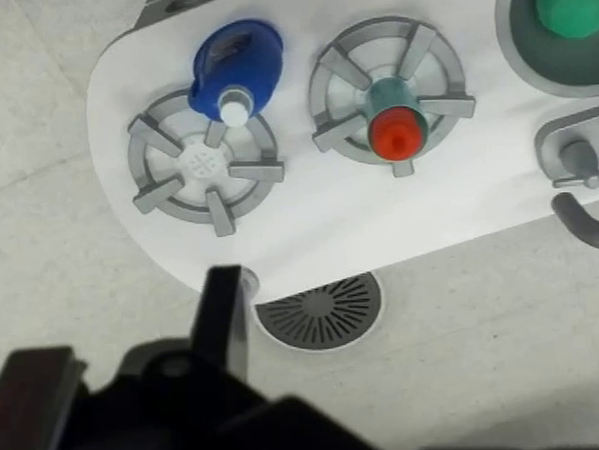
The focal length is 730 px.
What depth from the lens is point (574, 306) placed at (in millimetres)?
1313

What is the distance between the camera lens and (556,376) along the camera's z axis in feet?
4.640

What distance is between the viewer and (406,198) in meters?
0.670

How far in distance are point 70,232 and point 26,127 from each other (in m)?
0.196

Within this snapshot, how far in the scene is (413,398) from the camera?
56.87 inches

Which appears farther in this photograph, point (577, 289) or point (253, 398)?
point (577, 289)

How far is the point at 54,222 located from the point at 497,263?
750mm

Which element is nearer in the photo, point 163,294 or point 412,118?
point 412,118

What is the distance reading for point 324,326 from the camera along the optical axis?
1.339 m

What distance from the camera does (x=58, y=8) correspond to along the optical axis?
1020 millimetres

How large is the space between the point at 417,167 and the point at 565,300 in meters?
0.776

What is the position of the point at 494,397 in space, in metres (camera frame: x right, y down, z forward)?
(0.386, 0.341, 1.445)

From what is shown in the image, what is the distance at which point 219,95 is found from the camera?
0.507 meters

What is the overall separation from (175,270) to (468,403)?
3.034 feet

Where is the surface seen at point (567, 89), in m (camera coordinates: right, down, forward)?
(0.224, -0.113, 0.607)

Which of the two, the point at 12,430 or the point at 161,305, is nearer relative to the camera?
the point at 12,430

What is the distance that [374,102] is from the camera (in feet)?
1.880

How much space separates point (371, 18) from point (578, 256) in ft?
2.708

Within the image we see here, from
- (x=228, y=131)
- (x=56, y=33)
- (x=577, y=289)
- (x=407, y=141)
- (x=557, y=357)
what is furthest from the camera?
(x=557, y=357)

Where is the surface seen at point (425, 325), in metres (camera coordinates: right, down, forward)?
(0.232, 0.184, 1.340)

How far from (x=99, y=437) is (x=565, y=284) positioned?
4.198 feet

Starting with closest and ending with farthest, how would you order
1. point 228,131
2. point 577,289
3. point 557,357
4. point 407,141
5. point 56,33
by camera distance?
1. point 407,141
2. point 228,131
3. point 56,33
4. point 577,289
5. point 557,357

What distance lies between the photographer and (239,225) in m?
0.686
